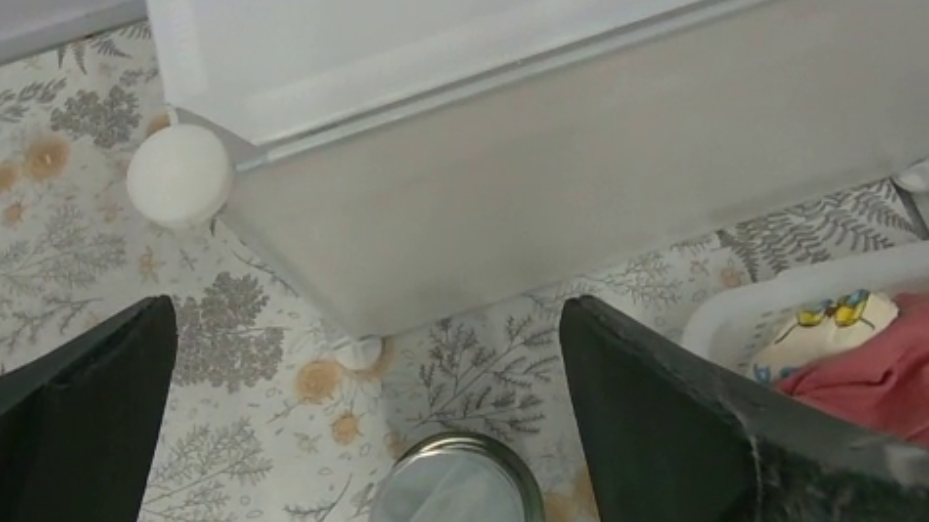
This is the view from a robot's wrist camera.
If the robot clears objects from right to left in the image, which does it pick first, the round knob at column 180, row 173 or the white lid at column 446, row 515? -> the white lid
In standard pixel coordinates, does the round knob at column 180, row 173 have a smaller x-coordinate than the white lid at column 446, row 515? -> yes
